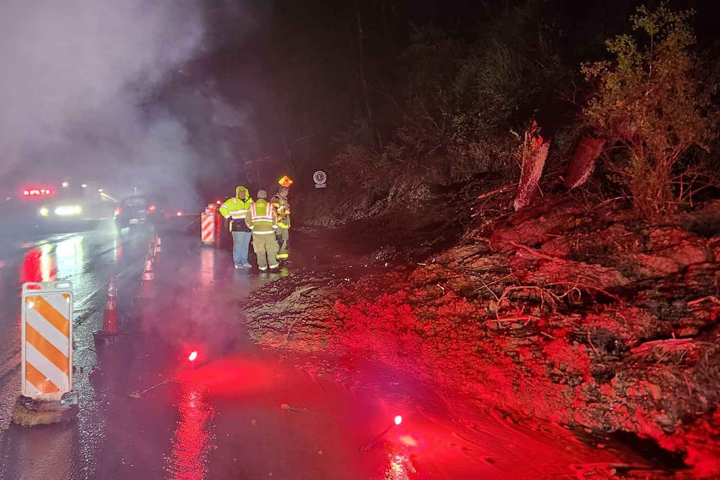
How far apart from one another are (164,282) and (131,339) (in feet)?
12.0

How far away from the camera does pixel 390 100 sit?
19.8 m

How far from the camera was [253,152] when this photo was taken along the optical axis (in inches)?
1387

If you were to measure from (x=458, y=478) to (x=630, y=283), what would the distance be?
363 cm

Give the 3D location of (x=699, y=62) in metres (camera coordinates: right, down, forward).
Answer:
(4.36, -2.27, 6.81)

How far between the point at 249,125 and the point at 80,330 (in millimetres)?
28451

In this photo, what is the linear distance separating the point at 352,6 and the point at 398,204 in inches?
423

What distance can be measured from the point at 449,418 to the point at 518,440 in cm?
67

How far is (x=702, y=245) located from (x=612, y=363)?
213 cm

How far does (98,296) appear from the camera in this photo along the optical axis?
9.94 meters

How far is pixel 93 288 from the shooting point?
419 inches

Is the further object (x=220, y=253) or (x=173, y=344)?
(x=220, y=253)

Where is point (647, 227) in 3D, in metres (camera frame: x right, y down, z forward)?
(3.70, -0.16, 6.83)

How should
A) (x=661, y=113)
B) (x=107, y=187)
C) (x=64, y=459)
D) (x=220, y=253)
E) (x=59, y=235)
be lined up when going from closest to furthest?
(x=64, y=459) → (x=661, y=113) → (x=220, y=253) → (x=59, y=235) → (x=107, y=187)

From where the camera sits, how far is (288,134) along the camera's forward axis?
2994cm

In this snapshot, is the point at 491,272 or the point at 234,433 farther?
the point at 491,272

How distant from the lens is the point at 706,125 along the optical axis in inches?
261

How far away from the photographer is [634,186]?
6.91 m

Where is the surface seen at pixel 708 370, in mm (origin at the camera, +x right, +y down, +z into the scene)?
(3124, 1169, 4762)

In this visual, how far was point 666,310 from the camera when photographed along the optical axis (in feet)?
18.5

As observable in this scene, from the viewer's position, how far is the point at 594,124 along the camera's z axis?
7.45 metres

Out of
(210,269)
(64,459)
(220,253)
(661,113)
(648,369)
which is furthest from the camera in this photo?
(220,253)
